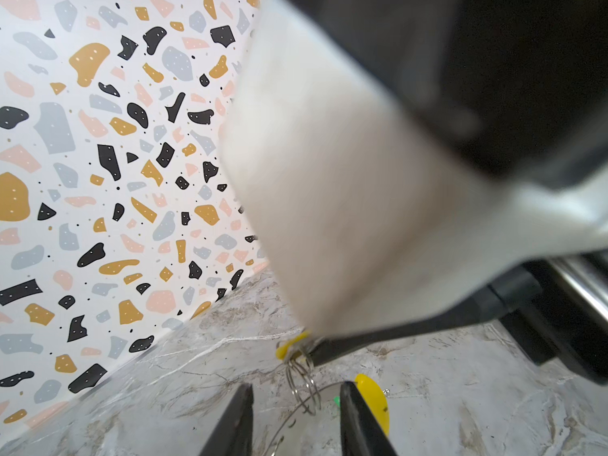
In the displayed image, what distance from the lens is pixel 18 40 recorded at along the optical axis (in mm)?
391

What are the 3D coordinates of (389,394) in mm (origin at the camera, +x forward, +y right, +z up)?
(367, 118, -217)

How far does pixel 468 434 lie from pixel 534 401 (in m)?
0.096

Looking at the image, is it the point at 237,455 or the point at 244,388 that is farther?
the point at 244,388

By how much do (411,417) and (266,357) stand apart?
0.239m

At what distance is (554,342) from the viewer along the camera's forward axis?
8.9cm

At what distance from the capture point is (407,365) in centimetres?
40.0

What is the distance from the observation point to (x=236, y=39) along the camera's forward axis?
63.6cm

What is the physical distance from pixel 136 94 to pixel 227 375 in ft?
1.652

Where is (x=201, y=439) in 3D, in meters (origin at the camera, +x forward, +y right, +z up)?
(0.352, -0.144, -0.275)

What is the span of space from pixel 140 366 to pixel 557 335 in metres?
0.604

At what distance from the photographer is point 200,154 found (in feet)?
1.977

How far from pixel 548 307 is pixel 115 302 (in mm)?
624

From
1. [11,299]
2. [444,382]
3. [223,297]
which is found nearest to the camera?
[444,382]

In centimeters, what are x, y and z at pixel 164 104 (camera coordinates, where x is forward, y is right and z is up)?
(54.1, -27.8, 22.7)

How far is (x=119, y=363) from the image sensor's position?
0.521 metres

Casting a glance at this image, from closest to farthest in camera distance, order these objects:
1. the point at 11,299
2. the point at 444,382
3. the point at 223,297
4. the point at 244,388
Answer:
the point at 244,388
the point at 444,382
the point at 11,299
the point at 223,297

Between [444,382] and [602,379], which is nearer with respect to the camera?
[602,379]

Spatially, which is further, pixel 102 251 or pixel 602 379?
pixel 102 251

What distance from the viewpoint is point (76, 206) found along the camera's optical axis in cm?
45.2

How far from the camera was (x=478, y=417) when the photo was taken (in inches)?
12.77

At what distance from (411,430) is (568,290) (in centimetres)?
33.5

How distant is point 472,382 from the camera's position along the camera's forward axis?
14.28 inches
